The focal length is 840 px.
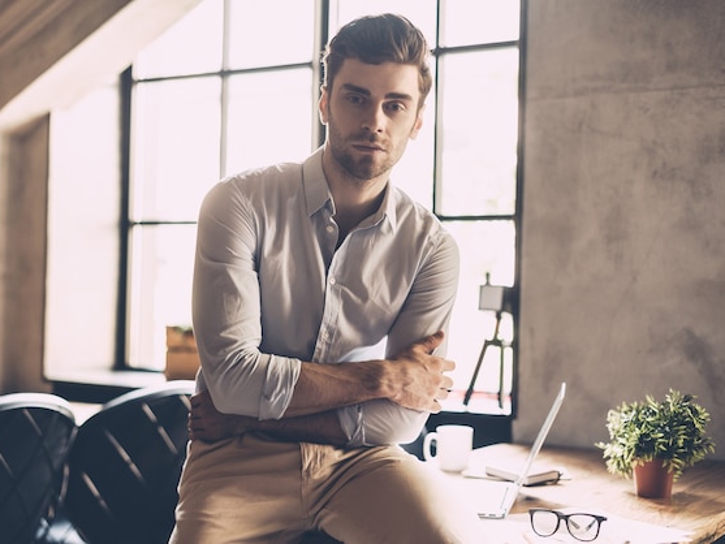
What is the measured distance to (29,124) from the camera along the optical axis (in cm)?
480

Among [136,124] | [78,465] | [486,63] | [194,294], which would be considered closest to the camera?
[194,294]

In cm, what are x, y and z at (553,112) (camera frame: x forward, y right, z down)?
(345, 79, -66)

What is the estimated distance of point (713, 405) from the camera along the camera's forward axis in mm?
3118

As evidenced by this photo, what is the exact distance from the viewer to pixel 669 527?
2.01 metres

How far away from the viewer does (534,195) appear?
346 cm

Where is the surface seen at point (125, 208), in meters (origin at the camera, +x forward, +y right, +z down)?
(5.16, -1.46, -0.39)

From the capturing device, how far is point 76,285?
194 inches

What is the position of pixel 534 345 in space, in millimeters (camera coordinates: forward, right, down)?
(3453, 711, 304)

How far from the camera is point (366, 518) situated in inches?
64.9

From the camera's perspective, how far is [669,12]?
3.25 meters

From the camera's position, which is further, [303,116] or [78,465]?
[303,116]

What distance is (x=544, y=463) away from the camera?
291 cm

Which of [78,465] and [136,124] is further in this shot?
[136,124]

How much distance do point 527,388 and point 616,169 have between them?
37.8 inches

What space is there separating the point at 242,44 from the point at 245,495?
11.8 feet

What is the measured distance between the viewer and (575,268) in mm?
3373

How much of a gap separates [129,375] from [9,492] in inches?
99.2

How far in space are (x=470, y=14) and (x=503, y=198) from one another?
0.93 metres

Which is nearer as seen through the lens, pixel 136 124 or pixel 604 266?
pixel 604 266

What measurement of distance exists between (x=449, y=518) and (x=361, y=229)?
69cm

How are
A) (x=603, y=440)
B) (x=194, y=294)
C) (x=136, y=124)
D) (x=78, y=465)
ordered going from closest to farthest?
(x=194, y=294), (x=78, y=465), (x=603, y=440), (x=136, y=124)

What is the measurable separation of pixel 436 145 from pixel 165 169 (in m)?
1.89
